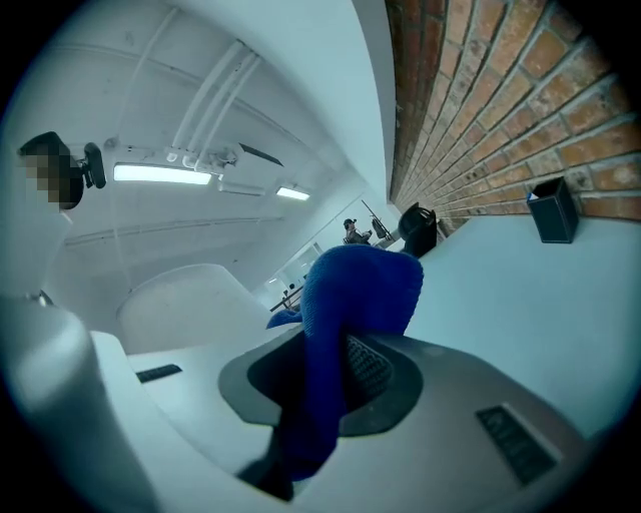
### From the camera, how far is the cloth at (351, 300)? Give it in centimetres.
9.2 cm

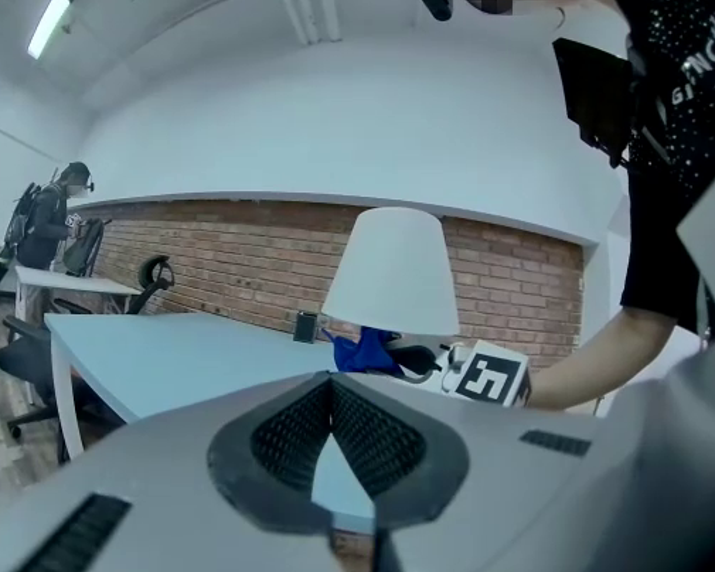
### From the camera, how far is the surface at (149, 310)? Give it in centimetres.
108.1 cm

